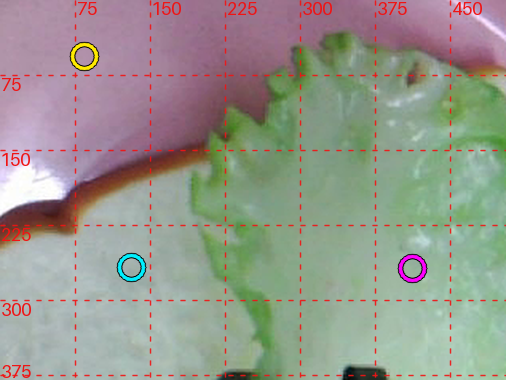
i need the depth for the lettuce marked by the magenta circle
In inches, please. The estimated depth of the lettuce marked by the magenta circle from the camera is 5.7 in.
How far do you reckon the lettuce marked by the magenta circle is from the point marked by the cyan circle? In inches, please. The distance from the lettuce marked by the magenta circle to the point marked by the cyan circle is 2.2 in.
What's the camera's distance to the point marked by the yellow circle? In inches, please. The point marked by the yellow circle appears at a camera distance of 6.6 in.
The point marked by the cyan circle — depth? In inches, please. In this image, the depth of the point marked by the cyan circle is roughly 6.2 in.
